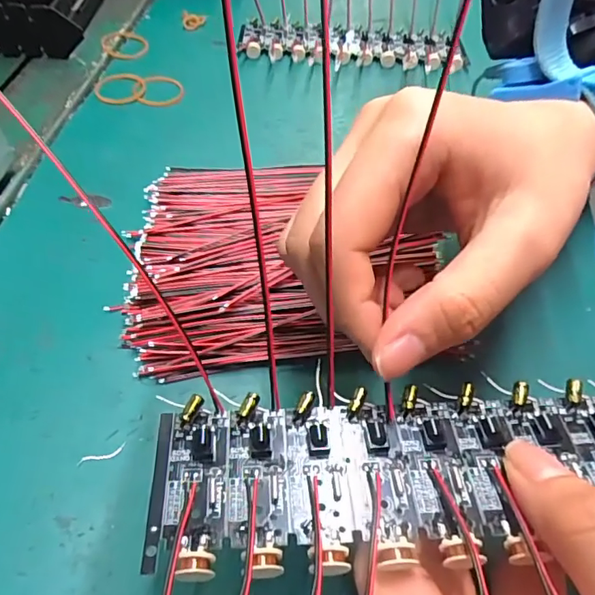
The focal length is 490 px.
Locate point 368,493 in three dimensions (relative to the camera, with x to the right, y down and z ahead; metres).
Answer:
(0.018, 0.050, 0.127)

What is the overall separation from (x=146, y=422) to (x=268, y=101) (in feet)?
0.742

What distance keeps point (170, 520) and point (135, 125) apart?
241 mm

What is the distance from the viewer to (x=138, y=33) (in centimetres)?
36.0

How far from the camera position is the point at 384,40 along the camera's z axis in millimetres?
369

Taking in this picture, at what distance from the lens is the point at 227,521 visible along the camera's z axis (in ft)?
0.394

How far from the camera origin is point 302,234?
0.493 feet

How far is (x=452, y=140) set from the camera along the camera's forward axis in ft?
0.428

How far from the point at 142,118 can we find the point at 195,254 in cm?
12.9

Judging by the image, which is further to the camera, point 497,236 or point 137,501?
point 137,501

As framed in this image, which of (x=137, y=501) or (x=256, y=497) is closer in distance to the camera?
(x=256, y=497)

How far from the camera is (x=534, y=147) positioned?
145 mm

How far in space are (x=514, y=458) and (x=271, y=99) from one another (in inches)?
10.61

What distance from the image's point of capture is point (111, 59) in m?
0.334

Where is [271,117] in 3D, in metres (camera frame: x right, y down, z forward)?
(-0.016, -0.113, 0.310)

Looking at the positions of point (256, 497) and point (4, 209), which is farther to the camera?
point (4, 209)

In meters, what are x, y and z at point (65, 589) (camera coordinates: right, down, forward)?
(-0.074, 0.093, 0.152)

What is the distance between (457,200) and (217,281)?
0.108m

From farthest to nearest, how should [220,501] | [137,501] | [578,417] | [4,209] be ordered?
[4,209], [137,501], [578,417], [220,501]

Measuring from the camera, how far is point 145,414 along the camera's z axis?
0.188 meters

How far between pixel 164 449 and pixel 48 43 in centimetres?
30.7

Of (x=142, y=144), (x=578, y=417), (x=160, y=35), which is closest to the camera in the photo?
(x=578, y=417)

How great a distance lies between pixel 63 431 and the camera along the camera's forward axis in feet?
0.594
